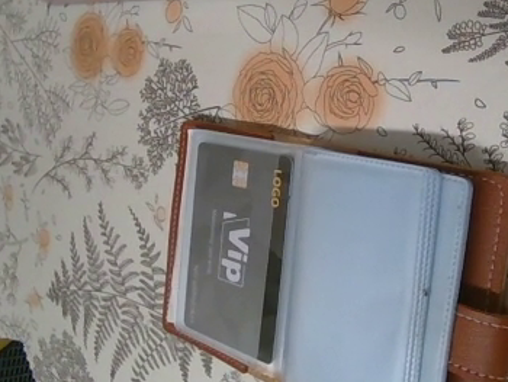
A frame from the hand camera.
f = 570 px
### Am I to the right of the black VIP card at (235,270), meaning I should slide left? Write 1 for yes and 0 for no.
1

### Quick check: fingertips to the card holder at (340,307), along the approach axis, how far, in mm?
90 mm

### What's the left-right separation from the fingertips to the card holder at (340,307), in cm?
right by 1.4 cm

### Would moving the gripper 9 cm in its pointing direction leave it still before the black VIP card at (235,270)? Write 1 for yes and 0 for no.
1

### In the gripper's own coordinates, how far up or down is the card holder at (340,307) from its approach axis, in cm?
down by 6.6 cm

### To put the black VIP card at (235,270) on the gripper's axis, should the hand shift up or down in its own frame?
down

